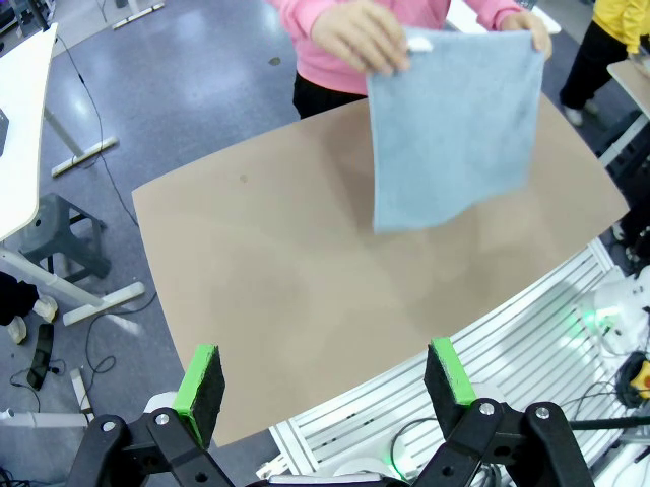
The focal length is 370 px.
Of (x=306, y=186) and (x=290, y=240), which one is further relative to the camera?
(x=306, y=186)

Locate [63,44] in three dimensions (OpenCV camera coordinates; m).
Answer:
(-2.421, -1.921, 2.406)

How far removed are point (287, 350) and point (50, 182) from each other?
7.042 ft

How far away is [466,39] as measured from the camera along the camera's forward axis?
0.433 meters

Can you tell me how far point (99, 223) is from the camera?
168.6cm

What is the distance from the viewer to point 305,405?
0.621m

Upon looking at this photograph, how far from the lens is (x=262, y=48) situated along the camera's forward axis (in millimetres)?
2251

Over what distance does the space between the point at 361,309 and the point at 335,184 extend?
0.921ft

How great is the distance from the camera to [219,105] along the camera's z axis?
80.39 inches

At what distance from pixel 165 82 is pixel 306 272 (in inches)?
83.15

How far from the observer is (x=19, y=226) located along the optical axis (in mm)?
759

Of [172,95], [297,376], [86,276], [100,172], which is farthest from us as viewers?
[172,95]

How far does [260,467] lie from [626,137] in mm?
2310

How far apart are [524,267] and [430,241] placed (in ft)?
0.742

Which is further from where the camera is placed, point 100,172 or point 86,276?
point 100,172

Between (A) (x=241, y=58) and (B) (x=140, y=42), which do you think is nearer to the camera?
(A) (x=241, y=58)

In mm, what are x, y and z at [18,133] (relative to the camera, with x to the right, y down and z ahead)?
(-1034, -397, 892)

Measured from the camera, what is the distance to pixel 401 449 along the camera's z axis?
0.707 metres

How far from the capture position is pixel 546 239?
750 millimetres

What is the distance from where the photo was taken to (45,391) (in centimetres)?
139.1

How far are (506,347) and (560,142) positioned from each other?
0.594 m

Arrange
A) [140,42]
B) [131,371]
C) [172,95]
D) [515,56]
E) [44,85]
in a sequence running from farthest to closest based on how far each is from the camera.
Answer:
1. [140,42]
2. [172,95]
3. [131,371]
4. [44,85]
5. [515,56]

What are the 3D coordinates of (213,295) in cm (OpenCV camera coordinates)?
(-21.5, 8.9, 69.8)
